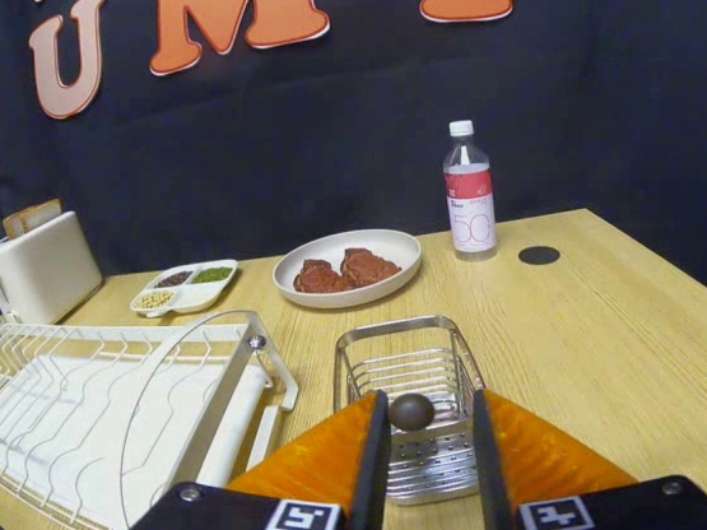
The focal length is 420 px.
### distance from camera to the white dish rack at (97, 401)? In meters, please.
Estimated at 0.321 meters.

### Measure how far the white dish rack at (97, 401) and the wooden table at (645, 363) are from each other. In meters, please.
It's about 0.473 meters.

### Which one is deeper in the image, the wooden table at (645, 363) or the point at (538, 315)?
The point at (538, 315) is farther.

